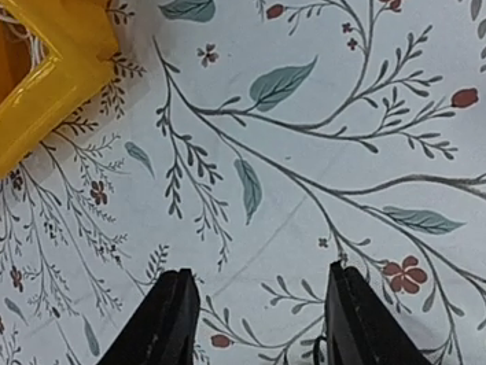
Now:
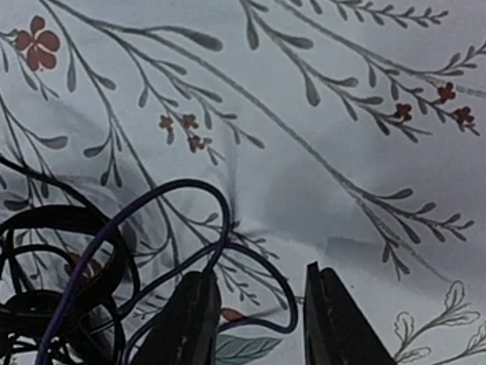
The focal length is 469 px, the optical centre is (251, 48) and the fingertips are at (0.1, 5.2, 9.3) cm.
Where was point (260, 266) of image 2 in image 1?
out of view
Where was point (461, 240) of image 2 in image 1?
out of view
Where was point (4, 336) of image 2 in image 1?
out of view
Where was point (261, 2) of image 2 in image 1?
out of view
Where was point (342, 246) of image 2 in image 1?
out of view
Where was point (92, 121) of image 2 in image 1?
[434, 332]
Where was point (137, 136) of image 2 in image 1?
[467, 346]
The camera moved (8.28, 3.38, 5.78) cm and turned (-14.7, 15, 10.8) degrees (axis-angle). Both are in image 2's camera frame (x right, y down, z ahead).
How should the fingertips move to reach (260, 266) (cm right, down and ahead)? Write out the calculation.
Match in image 1: out of view, so can't triangulate
Depth by eye: about 11.3 cm
Right of the camera: about 0.2 cm
Down from the camera: about 5.7 cm
From the fingertips = (right, down, depth) - fingertips = (0.2, 5.7, 11.3) - (0.1, 5.2, 9.3) = (0.1, 0.5, 2.0) cm
If I closed now, would that point be between the fingertips? no
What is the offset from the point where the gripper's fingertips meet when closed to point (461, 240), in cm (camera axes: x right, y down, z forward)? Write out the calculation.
Match in image 1: out of view, so can't triangulate
Depth by eye: about 9.8 cm
Right of the camera: about 5.0 cm
Down from the camera: about 4.6 cm
From the fingertips = (right, down, depth) - fingertips = (5.0, 4.6, 9.8) - (0.1, 5.2, 9.3) = (4.9, -0.6, 0.5) cm
If I closed now, would that point be between the fingertips? maybe
